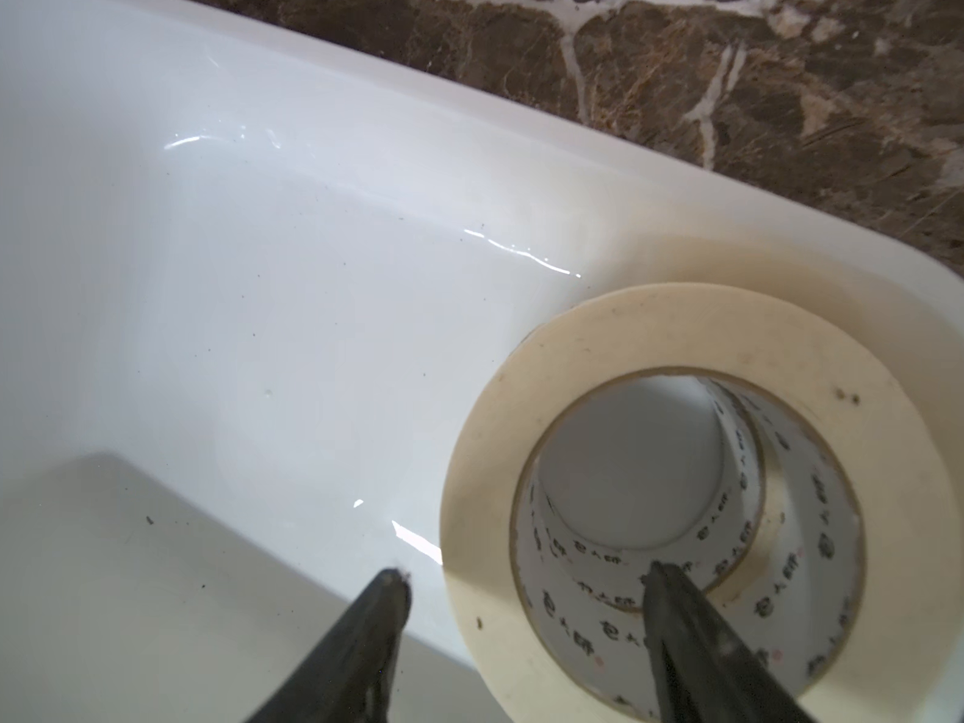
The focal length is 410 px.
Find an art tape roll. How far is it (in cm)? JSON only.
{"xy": [820, 546], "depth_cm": 10.4}
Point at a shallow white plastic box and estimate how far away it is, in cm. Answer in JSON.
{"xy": [263, 236], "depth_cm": 19.6}
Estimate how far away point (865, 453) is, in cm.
8.9
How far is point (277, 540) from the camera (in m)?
0.20
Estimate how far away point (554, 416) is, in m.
0.10
